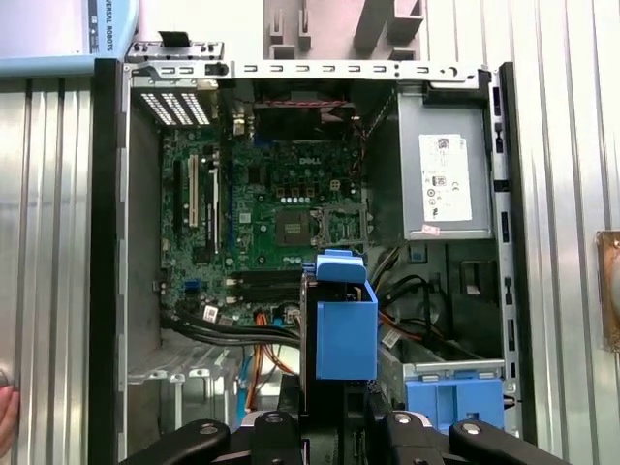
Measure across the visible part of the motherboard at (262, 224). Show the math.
True size ≈ 24.5 cm
Endpoints: (160, 224), (366, 226)
Apparent size = √((366 - 160)² + (226 - 224)²) = 206 px
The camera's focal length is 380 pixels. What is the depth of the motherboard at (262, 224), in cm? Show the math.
Distance = focal length · true size / apparent size = 380 · 24.5 / 206 = 45.2 cm
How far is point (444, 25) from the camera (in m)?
0.519
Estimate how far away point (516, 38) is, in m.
0.523
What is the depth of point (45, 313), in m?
0.461
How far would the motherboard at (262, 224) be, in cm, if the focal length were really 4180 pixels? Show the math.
Distance = focal length · true size / apparent size = 4180 · 24.5 / 206 = 497.1 cm
